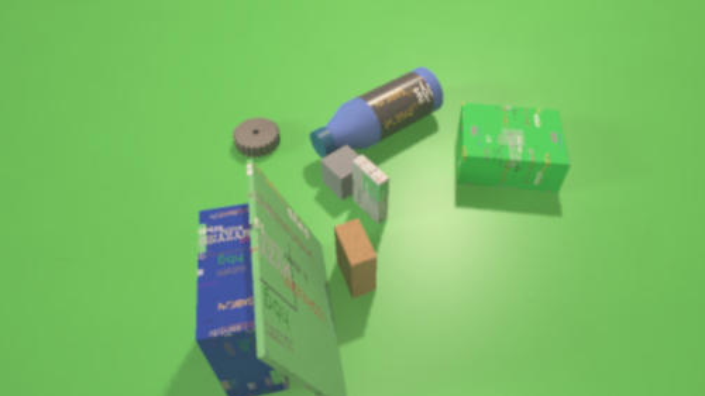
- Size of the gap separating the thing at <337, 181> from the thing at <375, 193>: 7 millimeters
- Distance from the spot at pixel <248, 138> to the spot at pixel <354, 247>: 201 millimeters
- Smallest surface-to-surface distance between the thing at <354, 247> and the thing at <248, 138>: 152 millimeters
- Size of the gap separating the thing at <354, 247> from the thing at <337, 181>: 63 millimeters
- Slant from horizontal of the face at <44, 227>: 0°
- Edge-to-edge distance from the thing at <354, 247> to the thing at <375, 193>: 36 millimeters
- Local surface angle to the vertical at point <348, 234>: 89°
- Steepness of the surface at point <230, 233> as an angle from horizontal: 0°
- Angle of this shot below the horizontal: 51°
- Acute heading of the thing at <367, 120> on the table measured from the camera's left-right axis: 36°
